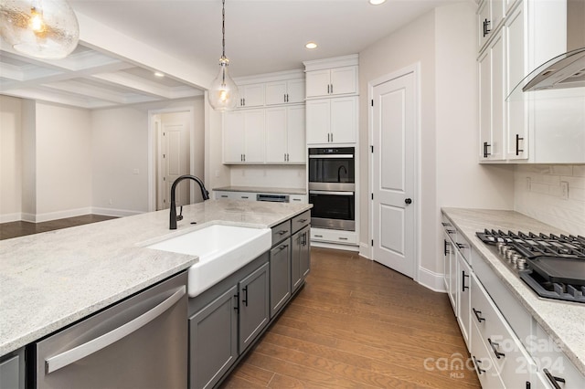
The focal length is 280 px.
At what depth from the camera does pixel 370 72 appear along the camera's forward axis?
382 cm

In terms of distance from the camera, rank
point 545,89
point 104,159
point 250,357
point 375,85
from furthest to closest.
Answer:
point 104,159 > point 375,85 > point 250,357 > point 545,89

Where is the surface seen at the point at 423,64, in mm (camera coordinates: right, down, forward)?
(1429, -1419, 3029)

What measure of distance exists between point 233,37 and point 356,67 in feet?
5.86

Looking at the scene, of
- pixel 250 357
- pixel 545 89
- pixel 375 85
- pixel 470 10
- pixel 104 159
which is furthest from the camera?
pixel 104 159

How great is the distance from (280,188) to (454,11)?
347 centimetres

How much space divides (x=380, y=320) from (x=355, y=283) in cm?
77

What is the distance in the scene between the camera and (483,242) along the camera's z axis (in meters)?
1.58

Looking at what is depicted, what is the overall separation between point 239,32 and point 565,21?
9.95ft

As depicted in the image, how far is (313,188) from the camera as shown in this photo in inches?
174

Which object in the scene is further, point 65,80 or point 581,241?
point 65,80

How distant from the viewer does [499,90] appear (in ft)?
7.12

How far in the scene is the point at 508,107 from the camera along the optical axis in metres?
2.02

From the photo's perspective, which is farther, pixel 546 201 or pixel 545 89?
pixel 546 201

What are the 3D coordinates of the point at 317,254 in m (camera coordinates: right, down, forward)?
(0.38, 0.90, 4.18)

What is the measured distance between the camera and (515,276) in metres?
1.12

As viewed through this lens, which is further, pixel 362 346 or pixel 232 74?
pixel 232 74

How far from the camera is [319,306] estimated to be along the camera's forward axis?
102 inches

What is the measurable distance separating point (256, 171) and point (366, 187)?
7.57 ft

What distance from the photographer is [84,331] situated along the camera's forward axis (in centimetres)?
80

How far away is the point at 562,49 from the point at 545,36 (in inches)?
5.0

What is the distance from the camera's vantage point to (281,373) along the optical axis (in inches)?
69.1

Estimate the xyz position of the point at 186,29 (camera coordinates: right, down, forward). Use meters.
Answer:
(-1.27, -1.98, 3.34)
